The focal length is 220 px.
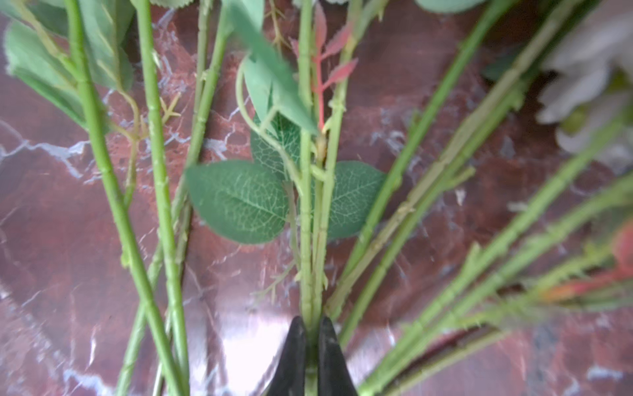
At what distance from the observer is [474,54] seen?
10.4 cm

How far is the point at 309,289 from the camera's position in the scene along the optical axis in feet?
0.294

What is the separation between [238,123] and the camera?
11.4cm

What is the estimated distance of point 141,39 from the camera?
0.094m

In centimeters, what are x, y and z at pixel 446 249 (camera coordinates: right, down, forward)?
(6.7, 2.3, 10.7)

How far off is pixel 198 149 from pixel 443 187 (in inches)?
4.64

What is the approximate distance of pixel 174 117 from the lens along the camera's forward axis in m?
0.117

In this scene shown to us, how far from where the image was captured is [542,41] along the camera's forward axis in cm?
8.2

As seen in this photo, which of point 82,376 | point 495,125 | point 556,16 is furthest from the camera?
point 82,376

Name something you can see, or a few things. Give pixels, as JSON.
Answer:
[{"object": "thin green stem", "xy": [305, 239]}]

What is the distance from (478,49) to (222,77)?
12.4 centimetres

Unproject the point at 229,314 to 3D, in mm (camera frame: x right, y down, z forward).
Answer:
(-41, 56, 117)

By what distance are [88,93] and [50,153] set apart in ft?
0.192

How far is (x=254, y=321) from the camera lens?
116 millimetres

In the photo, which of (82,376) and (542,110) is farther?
(82,376)

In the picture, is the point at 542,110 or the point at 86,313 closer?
the point at 542,110

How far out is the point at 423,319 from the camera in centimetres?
8.9

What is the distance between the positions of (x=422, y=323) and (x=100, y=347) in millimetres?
168
